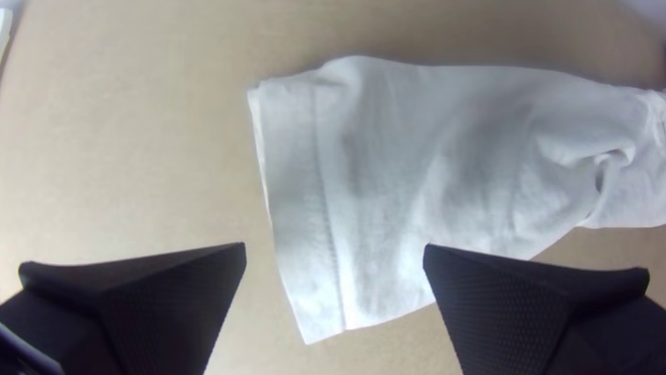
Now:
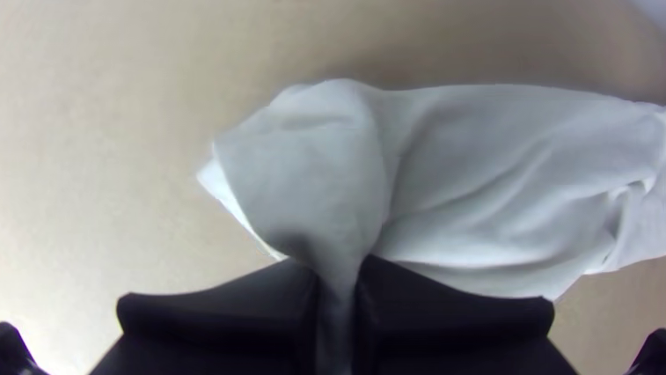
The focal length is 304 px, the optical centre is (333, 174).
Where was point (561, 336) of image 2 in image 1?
hidden
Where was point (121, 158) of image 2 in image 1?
[159, 133]
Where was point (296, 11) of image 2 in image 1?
[313, 9]
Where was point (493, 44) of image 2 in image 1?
[481, 37]
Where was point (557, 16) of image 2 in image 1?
[540, 12]
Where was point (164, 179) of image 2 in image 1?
[200, 150]
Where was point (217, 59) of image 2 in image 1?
[247, 49]
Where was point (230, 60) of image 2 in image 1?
[258, 49]
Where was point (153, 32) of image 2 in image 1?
[186, 25]
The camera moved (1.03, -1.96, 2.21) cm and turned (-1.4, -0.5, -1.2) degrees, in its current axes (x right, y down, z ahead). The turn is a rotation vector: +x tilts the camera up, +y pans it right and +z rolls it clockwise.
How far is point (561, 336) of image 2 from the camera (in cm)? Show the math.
Match in image 1: hidden, so can't triangulate
Depth ≈ 14.2 cm
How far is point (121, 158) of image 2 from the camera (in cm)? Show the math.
Match in image 1: (159, 133)
Lens distortion: too large to triangulate
Depth ≈ 12.0 cm
